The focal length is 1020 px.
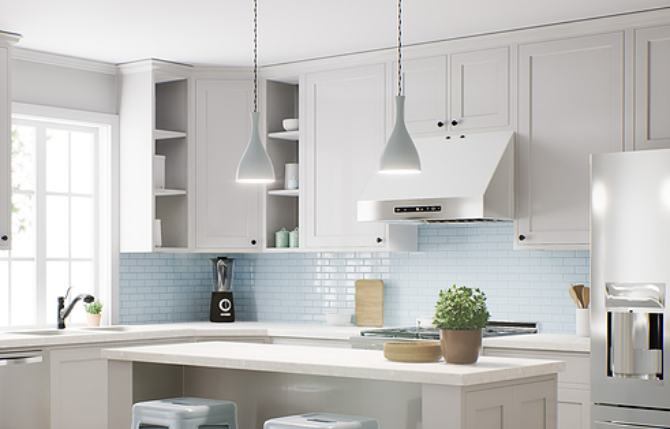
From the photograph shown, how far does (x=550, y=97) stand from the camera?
17.2 ft

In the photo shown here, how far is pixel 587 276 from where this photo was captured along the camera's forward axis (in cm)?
547

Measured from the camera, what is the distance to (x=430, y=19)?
5081mm

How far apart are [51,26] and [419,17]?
6.00 ft

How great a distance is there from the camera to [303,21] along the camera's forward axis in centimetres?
508

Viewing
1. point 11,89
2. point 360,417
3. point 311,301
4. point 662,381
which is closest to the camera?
point 360,417

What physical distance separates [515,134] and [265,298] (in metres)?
2.12

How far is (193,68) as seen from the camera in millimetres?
6165

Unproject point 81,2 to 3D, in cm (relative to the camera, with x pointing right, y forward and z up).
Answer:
(-116, 463, 97)

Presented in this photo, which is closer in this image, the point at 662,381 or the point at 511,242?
the point at 662,381

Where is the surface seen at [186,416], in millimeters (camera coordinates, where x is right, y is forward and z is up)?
(-537, 3622, -729)

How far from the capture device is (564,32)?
522cm

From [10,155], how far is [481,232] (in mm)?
2607

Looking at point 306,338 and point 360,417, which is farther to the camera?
point 306,338

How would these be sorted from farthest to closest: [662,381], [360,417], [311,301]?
[311,301]
[662,381]
[360,417]

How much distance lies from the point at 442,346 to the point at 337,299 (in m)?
2.83

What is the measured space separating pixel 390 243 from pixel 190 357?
2.19 m

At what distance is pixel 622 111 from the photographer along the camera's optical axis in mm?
5073

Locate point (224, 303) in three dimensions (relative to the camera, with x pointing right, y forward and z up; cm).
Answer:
(-71, 645, -57)

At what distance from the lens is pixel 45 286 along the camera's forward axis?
228 inches

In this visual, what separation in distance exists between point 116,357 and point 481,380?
1590mm

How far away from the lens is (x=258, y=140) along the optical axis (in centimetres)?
412
